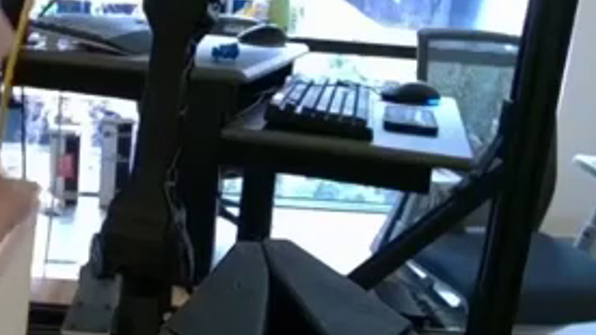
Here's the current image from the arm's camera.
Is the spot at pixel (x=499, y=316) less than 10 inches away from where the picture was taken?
no
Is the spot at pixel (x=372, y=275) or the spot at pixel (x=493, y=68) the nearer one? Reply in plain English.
The spot at pixel (x=372, y=275) is nearer the lens.
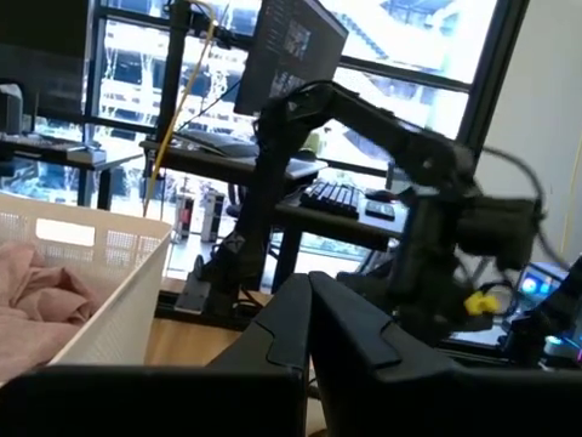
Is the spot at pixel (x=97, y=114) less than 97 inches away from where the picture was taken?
no
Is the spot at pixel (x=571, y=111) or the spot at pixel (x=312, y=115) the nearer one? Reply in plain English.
The spot at pixel (x=312, y=115) is nearer the lens.
